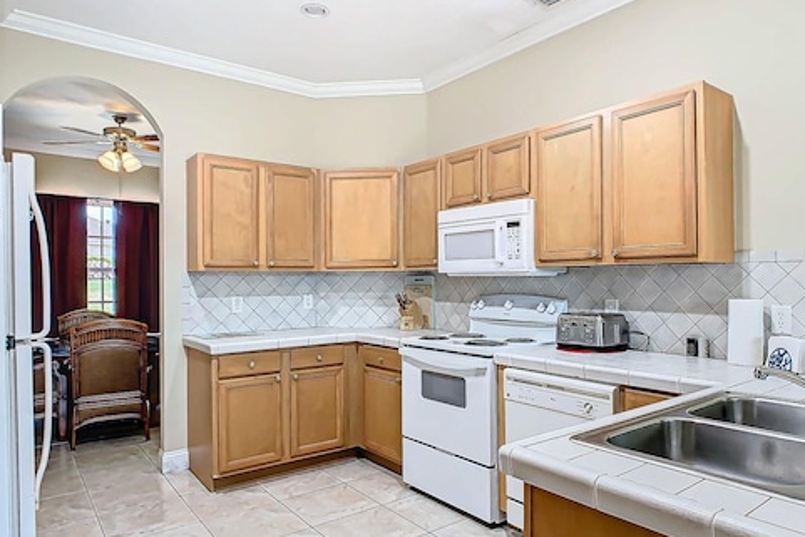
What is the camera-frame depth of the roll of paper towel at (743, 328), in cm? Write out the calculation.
Edges: (746, 298), (745, 366)
True span across the line of sight ≈ 29.9 cm
Apparent span = √((746 - 745)² + (366 - 298)²) = 68 px
Focal length ≈ 570 px
Depth = focal length × true span / apparent span = 570 × 29.9 / 68 = 250.6 cm
